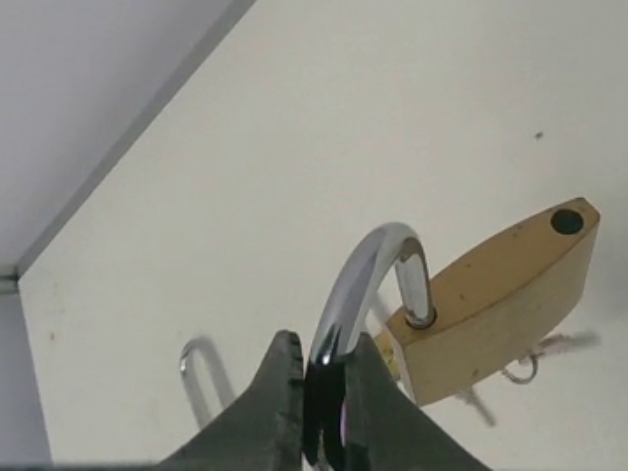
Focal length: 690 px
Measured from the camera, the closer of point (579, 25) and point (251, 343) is point (579, 25).
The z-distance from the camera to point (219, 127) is 0.52 m.
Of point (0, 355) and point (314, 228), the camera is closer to point (314, 228).
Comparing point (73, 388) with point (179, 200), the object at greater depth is point (73, 388).
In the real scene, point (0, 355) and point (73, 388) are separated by 0.20 m, point to point.
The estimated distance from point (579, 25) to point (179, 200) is 0.35 m.
